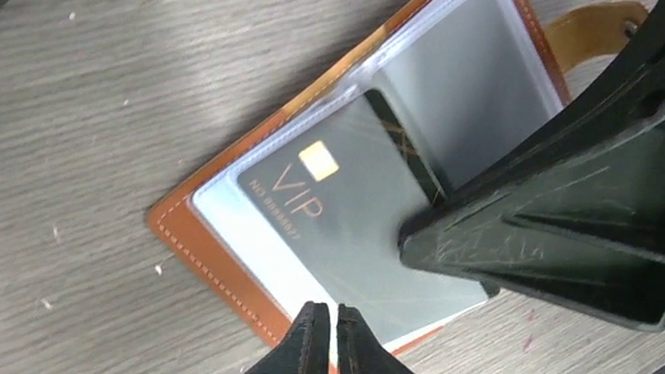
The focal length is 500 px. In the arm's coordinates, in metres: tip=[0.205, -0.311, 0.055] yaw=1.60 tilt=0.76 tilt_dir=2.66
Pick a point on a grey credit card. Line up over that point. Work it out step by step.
Grey credit card: at (336, 192)
Going straight down, the gripper lands at: (291, 284)
Gap right in the image: about 0.014 m
Gap up in the image: about 0.034 m
Image right, in the arm's axes = (cos(yaw), sin(yaw)) = (cos(1.60), sin(1.60)) = (-0.029, 1.000)
Image up, in the arm's axes = (-sin(yaw), cos(yaw)) = (-1.000, -0.029)
Move = gap right * image right + gap up * image up = 0.014 * (-0.029, 1.000) + 0.034 * (-1.000, -0.029) = (-0.034, 0.013) m
Target = tip + move = (0.205, -0.311) + (-0.034, 0.013) = (0.171, -0.298) m
Length of the move = sqrt((-0.034)^2 + 0.013^2) = 0.036 m
Lined up already (within 0.02 m)? 0.036 >= 0.02, so no
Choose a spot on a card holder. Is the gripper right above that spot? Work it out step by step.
Card holder: at (463, 58)
Going straight down, the gripper lands at: (291, 284)
Gap right in the image: about 0.064 m
Gap up in the image: about 0.079 m
Image right, in the arm's axes = (cos(yaw), sin(yaw)) = (cos(1.60), sin(1.60)) = (-0.029, 1.000)
Image up, in the arm's axes = (-sin(yaw), cos(yaw)) = (-1.000, -0.029)
Move = gap right * image right + gap up * image up = 0.064 * (-0.029, 1.000) + 0.079 * (-1.000, -0.029) = (-0.081, 0.062) m
Target = tip + move = (0.205, -0.311) + (-0.081, 0.062) = (0.124, -0.249) m
Length of the move = sqrt((-0.081)^2 + 0.062^2) = 0.102 m
Lined up (within 0.02 m)? 0.102 >= 0.02, so no
